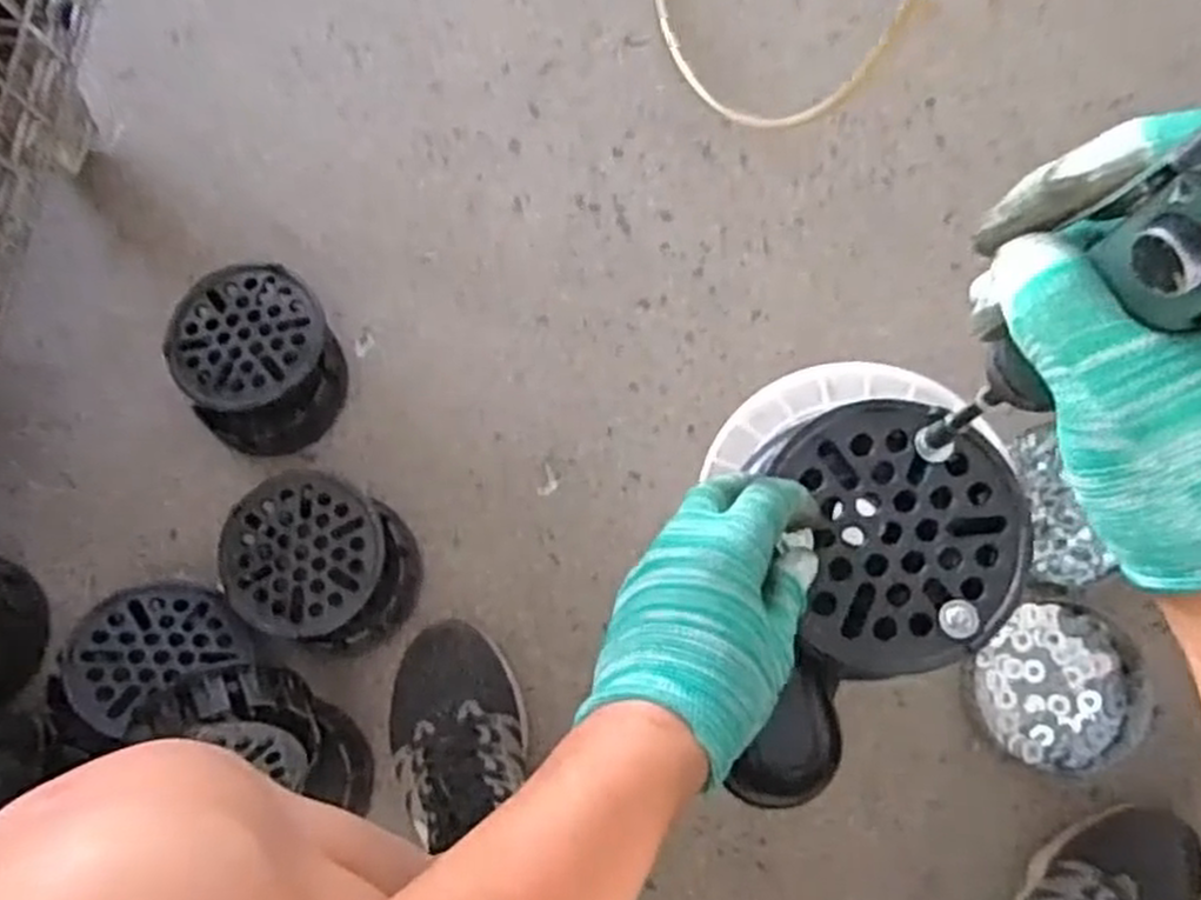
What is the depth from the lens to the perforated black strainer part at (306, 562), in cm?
75.5
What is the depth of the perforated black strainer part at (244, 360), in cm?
78.8
